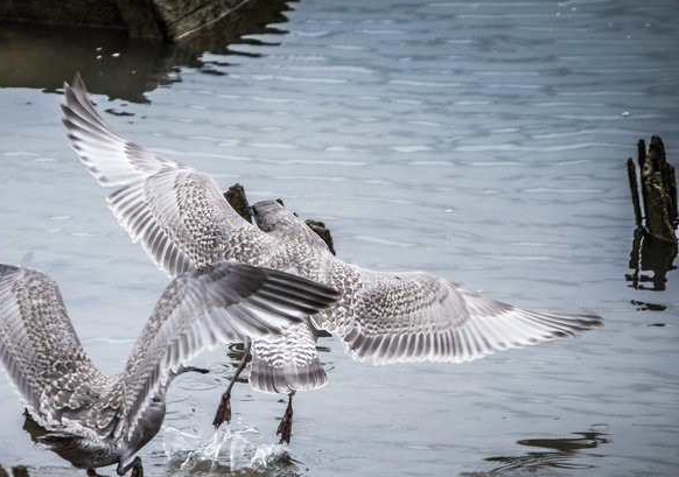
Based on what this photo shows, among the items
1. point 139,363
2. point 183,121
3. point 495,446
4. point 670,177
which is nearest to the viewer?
point 139,363

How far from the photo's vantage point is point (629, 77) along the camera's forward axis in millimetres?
27796

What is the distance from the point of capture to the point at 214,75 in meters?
27.6

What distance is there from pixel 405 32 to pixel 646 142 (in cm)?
614

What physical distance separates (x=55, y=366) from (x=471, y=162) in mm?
11077

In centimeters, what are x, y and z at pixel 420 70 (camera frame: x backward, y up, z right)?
(-2824, 172, 83)

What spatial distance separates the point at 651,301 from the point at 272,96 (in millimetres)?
8450

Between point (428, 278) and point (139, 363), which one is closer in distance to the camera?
point (139, 363)

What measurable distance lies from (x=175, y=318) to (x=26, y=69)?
590 inches

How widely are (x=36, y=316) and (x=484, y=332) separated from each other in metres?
3.72

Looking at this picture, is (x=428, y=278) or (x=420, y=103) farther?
(x=420, y=103)

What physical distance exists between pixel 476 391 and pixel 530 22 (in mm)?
15126

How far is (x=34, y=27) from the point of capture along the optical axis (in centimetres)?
2996

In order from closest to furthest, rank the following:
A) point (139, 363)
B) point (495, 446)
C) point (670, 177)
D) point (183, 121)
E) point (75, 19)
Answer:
point (139, 363)
point (495, 446)
point (670, 177)
point (183, 121)
point (75, 19)

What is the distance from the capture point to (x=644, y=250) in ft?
67.1

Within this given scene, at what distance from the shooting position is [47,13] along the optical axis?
3006cm

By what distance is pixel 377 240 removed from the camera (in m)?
20.4

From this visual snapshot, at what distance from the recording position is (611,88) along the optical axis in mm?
27272

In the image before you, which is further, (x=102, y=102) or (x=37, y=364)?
(x=102, y=102)

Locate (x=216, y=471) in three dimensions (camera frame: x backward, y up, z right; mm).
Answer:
(-14080, -1196, -630)

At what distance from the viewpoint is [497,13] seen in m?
31.8

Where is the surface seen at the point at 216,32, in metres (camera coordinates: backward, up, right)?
(-30.53, 2.29, -1.36)

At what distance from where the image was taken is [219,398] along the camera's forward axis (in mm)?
15787
